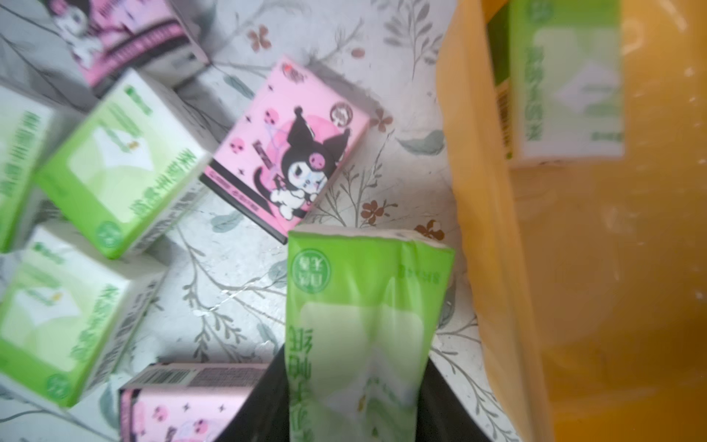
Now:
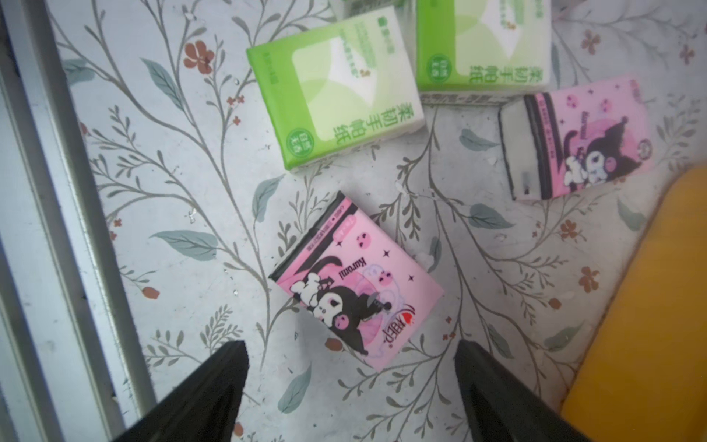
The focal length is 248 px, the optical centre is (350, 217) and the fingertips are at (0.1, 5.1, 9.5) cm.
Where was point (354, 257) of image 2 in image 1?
[163, 432]
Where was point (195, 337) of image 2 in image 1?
out of view
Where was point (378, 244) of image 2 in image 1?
[175, 406]
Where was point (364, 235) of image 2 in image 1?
[159, 410]
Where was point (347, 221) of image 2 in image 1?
[135, 412]
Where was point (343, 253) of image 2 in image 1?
[152, 437]
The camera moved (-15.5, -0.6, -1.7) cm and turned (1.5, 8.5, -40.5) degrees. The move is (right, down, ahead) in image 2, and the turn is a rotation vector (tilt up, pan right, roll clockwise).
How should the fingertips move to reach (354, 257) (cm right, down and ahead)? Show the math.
In image 1: (163, 432)
Lens distortion: small
Without the rotation = (163, 432) rotated by (-1.5, -8.5, 40.5) degrees = (-30, 260)
Shift in x = -30 - 354 = -384 px
Pixels from centre = -30 - 350 = -380 px
Depth = (focal length * move right - pixels from centre * move ahead) / shift = (248 * (-15.5) - (-380) * (-1.7)) / (-384) = (-3844 - 646) / (-384) = -4490 / (-384) = 11.7 cm
Right of the camera = (x - centre x) * depth / focal length = (354 - 350) * 11.7 / 248 = 0.2 cm
Down from the camera = (y - centre y) * depth / focal length = (257 - 217) * 11.7 / 248 = 1.9 cm
From the fingertips = (right, down, depth) - fingertips = (0.2, 1.9, 11.7) - (0.1, 5.1, 9.5) = (0.1, -3.2, 2.2) cm
Between the fingers? no
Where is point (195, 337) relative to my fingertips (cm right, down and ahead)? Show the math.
In image 1: out of view, so can't triangulate
Depth by eye: about 13.8 cm
Right of the camera: about -8.6 cm
Down from the camera: about 6.3 cm
From the fingertips = (right, down, depth) - fingertips = (-8.6, 6.3, 13.8) - (0.1, 5.1, 9.5) = (-8.7, 1.2, 4.3) cm
Between the fingers? no
